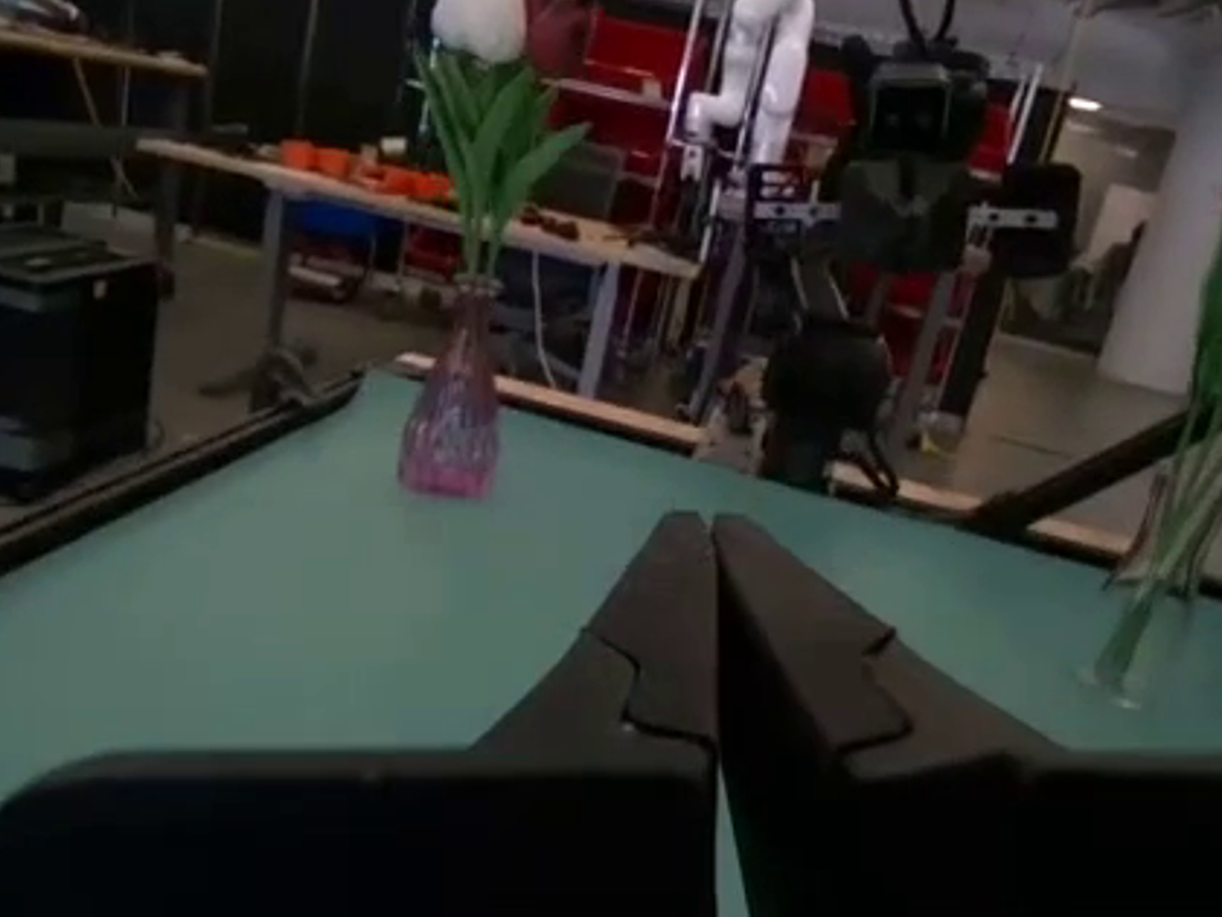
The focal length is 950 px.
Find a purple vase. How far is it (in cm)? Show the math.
Location: (449, 435)
Edges: (445, 492), (471, 281)
Span in pixels = √((471 − 445)² + (492 − 281)²) = 213 px
Physical span ≈ 14.3 cm
Depth = focal length × physical span / span in pixels = 950 × 14.3 / 213 = 63.8 cm
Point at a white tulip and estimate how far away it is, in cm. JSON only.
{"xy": [475, 18], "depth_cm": 52.9}
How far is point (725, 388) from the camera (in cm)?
90.9
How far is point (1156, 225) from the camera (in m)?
4.893
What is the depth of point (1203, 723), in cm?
54.9
